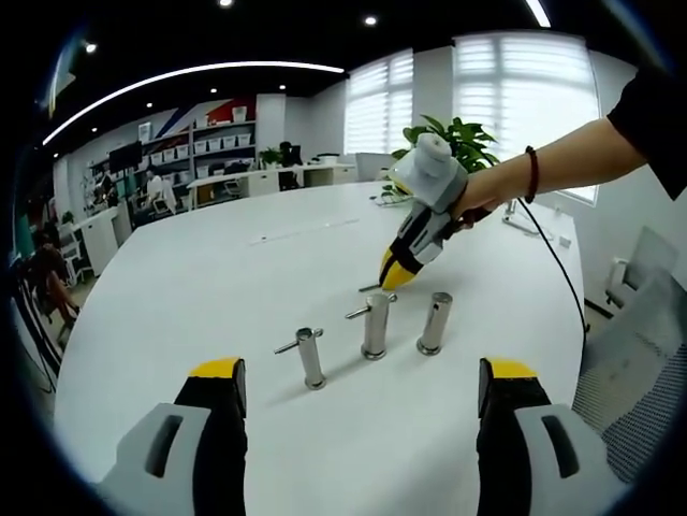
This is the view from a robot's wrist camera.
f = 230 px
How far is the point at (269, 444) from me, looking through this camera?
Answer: 11.9 centimeters from the camera.
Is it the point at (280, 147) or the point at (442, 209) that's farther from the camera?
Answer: Probably the point at (280, 147).
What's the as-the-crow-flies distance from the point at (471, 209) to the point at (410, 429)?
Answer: Estimated: 25.5 centimeters.
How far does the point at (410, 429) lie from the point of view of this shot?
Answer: I'd estimate 13.7 centimeters.
